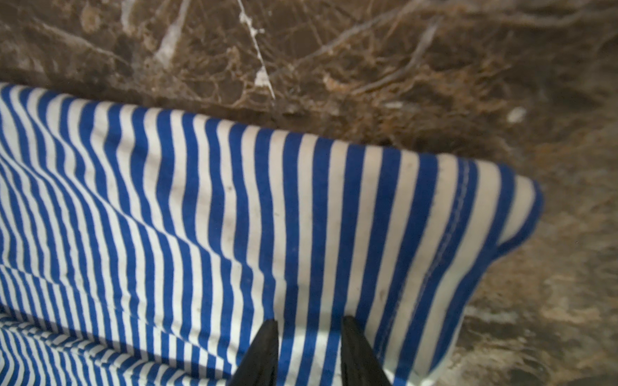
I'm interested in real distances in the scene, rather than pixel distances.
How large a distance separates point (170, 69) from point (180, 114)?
0.59 inches

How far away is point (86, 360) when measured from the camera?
0.447 feet

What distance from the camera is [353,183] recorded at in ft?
0.24

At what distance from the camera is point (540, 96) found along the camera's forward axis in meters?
0.06

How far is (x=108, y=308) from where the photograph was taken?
122 mm

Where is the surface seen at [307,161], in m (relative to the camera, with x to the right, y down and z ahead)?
(0.000, -0.009, 0.075)

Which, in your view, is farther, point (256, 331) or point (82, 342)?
point (82, 342)

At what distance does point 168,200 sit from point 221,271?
3.3 centimetres

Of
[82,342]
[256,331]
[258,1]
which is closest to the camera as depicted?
[258,1]

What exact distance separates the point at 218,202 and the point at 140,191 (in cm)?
3.3

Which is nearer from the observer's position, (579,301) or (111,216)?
(579,301)

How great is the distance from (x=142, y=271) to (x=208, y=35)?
0.320 ft

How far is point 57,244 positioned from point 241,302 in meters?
0.10

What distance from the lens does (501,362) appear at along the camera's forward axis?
87mm

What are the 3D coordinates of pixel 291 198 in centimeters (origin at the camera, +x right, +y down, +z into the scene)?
(-0.6, 0.2, 8.0)

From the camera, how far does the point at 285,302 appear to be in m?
0.09

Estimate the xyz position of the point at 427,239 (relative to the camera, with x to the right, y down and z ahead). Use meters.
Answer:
(0.036, 0.013, 0.072)

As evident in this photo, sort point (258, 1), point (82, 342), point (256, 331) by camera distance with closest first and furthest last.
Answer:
point (258, 1) < point (256, 331) < point (82, 342)

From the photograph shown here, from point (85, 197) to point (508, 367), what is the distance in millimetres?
181

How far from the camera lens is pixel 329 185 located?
0.08 metres

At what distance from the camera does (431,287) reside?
0.08 metres

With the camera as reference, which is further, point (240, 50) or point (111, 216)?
point (111, 216)

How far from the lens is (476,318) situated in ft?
0.28
